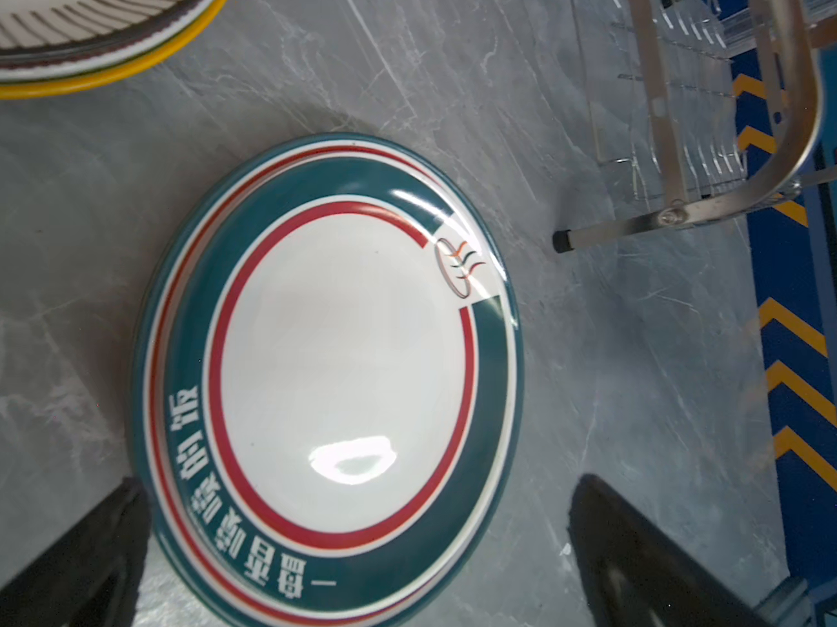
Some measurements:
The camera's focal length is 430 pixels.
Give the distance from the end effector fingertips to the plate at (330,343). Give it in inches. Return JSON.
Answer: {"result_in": 4.1}
